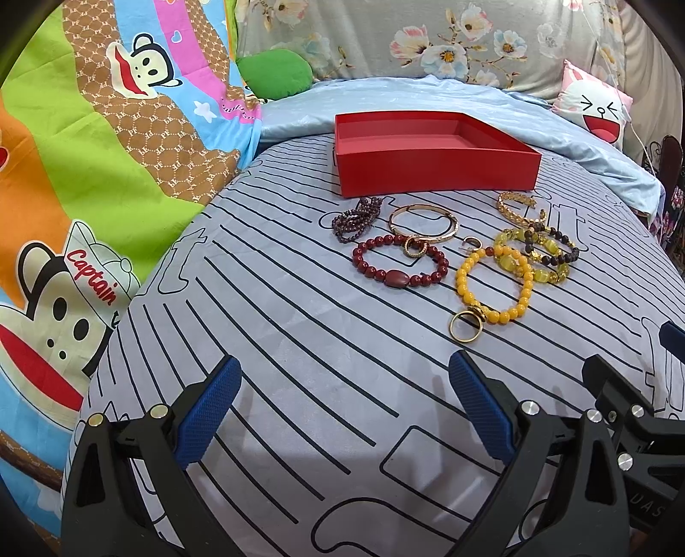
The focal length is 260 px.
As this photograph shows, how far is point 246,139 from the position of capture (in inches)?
16.93

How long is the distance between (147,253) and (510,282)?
0.380 meters

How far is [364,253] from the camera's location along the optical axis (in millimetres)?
205

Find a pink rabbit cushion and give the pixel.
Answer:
[595,107]

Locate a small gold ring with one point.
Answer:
(414, 247)

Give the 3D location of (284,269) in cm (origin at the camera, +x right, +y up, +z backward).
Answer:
(-4.5, 0.7, -20.0)

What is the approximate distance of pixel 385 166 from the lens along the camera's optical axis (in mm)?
240

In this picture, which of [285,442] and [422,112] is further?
[422,112]

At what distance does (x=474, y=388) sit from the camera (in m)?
0.085

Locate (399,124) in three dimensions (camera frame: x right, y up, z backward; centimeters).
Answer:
(10.2, 27.6, -40.9)

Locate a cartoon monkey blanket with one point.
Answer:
(86,172)

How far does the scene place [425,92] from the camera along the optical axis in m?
0.704

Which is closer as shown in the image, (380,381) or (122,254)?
(380,381)

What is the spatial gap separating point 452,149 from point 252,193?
0.779 feet

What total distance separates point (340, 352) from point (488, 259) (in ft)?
0.443

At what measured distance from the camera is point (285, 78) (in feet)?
2.672

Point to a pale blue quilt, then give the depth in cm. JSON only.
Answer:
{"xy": [471, 103], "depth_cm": 56.0}

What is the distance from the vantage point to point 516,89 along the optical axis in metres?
0.798

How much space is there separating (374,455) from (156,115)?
51.1 centimetres

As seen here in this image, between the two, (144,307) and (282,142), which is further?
(282,142)

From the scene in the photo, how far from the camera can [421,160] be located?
0.235 m
